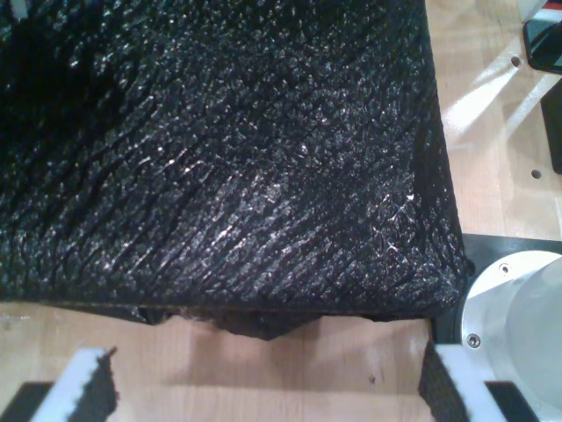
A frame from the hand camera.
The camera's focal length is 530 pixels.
Which one is deeper in the image, the spot at pixel (161, 364) or the spot at pixel (351, 247)?
=> the spot at pixel (161, 364)
Tell me the distance from the viewpoint to the spot at pixel (511, 18). (Unit: mm) No need to be exact. Spell it out.
=> four hundred forty-seven millimetres
Tell me how far into the scene the spot at pixel (547, 307) sits, measured from the camera. (Unit: mm) No need to be exact. Spell it out.
=> two hundred eighty millimetres
What's the camera's distance to the spot at pixel (501, 157) (mm)? No need to be exact. Spell it out.
=> three hundred ninety-six millimetres
Depth reading at the spot at pixel (255, 375) (mm)? No need to be exact. Spell it out.
=> three hundred nineteen millimetres
